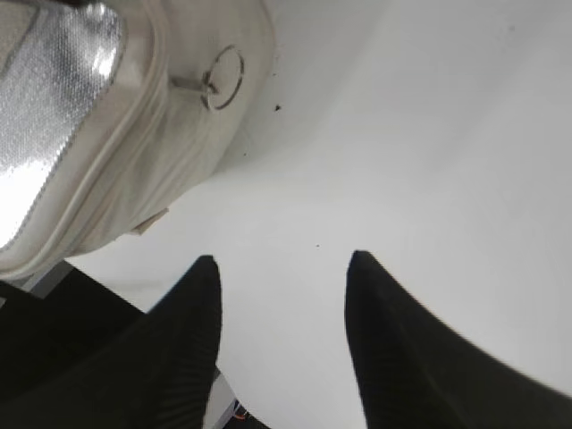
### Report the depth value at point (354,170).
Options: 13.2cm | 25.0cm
25.0cm

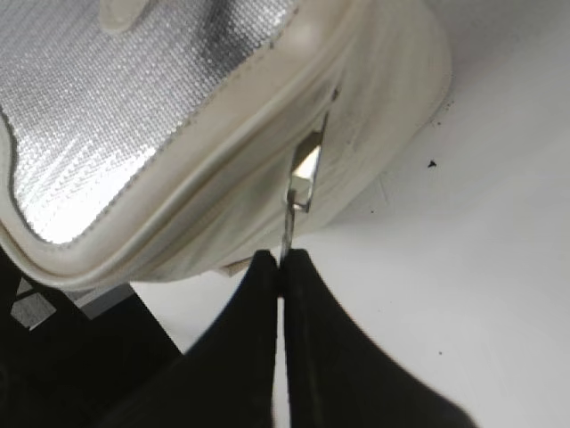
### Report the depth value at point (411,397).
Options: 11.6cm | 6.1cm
6.1cm

